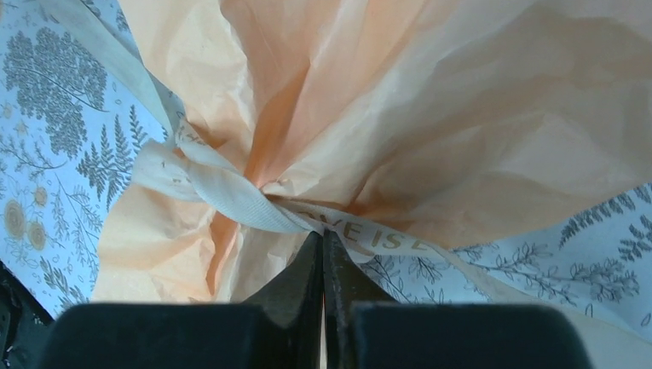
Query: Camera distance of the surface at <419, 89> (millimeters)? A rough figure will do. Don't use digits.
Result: ninety-seven millimetres
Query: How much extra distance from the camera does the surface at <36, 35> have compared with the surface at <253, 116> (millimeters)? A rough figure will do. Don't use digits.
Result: one hundred eighty-three millimetres
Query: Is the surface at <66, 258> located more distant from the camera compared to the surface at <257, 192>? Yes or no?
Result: yes
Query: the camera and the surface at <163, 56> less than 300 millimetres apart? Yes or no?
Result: yes
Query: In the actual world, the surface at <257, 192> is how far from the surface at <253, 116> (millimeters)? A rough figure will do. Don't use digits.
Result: thirty-one millimetres
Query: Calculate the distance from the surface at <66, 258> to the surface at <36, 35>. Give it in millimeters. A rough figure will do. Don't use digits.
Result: one hundred ninety-eight millimetres
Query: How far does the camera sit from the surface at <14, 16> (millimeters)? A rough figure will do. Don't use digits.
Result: three hundred thirty-six millimetres
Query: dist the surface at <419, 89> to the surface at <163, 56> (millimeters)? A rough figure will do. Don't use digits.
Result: one hundred six millimetres
